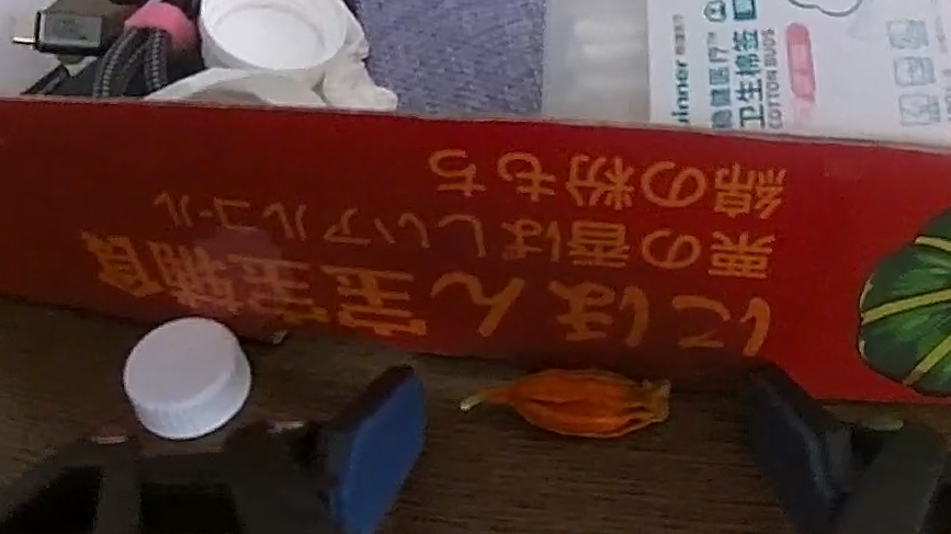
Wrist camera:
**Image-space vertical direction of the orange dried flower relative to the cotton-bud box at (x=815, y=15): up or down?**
down

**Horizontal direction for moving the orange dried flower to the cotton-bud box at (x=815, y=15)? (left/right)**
right

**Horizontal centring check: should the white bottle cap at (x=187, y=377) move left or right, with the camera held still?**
right

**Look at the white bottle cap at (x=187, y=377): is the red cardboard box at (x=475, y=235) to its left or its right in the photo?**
right

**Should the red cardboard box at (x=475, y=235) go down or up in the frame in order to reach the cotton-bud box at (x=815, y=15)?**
up

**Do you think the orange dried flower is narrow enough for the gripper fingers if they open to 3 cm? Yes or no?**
yes

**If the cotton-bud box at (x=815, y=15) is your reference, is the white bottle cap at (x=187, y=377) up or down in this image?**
down

